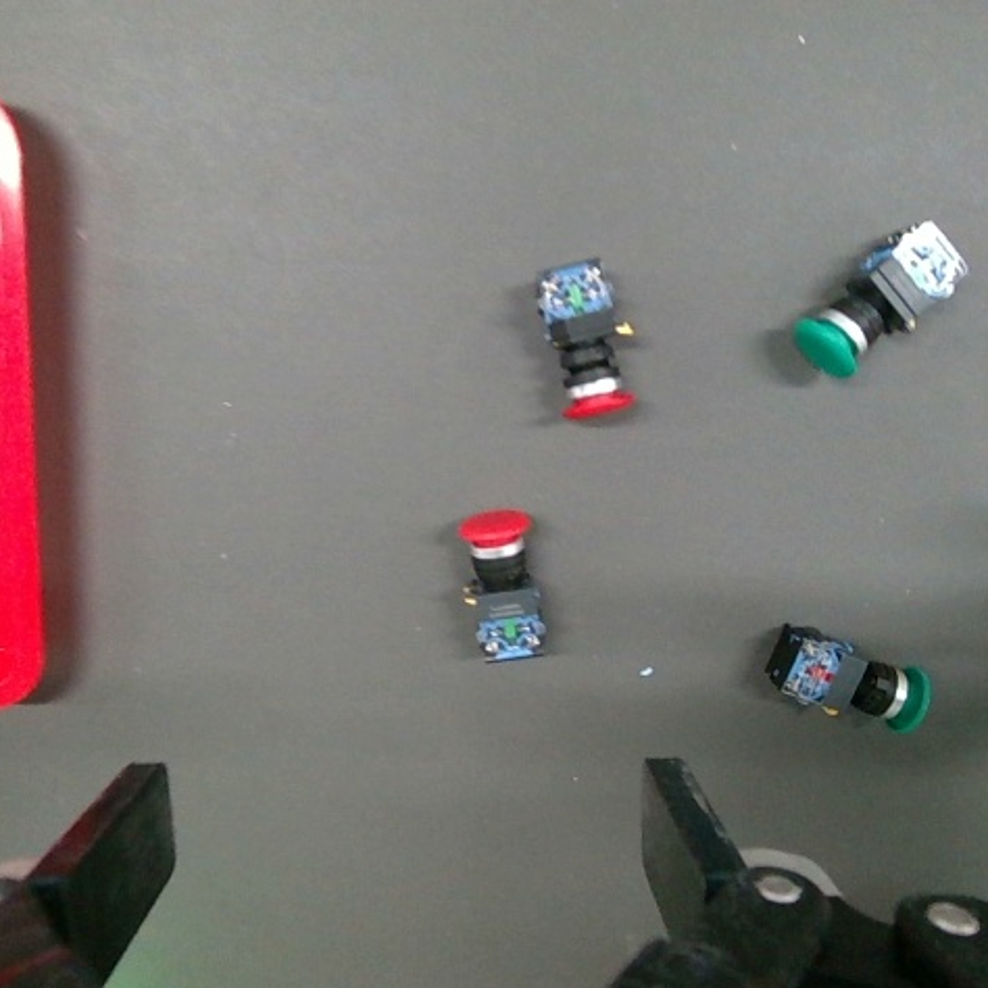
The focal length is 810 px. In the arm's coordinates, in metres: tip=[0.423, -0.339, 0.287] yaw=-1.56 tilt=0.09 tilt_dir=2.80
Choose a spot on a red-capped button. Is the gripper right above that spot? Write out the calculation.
Red-capped button: at (488, 530)
Where the gripper would land: (459, 530)
Offset right in the picture ≈ 0.016 m
Offset up in the picture ≈ 0.006 m
Picture right, in the arm's axes = (cos(yaw), sin(yaw)) = (cos(-1.56), sin(-1.56)) = (0.011, -1.000)
Picture up, in the arm's axes = (-sin(yaw), cos(yaw)) = (1.000, 0.011)
Move = offset right × picture right + offset up × picture up = 0.016 × (0.011, -1.000) + 0.006 × (1.000, 0.011) = (0.006, -0.016) m
Target = tip + move = (0.423, -0.339) + (0.006, -0.016) = (0.429, -0.355) m
Length of the move = √(0.006² + (-0.016)²) = 0.017 m
Lined up (within 0.02 m)? 0.017 < 0.02, so yes
